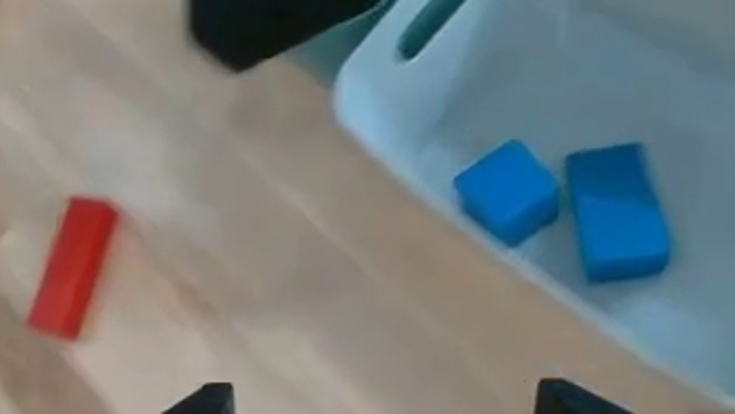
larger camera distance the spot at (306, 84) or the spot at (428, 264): the spot at (306, 84)
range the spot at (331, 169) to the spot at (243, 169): 4.9cm
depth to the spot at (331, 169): 36.6cm
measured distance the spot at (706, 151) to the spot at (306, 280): 18.2cm
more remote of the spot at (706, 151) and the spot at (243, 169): the spot at (243, 169)
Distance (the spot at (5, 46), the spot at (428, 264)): 33.1cm
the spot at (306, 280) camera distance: 34.5cm
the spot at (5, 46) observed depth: 47.8cm
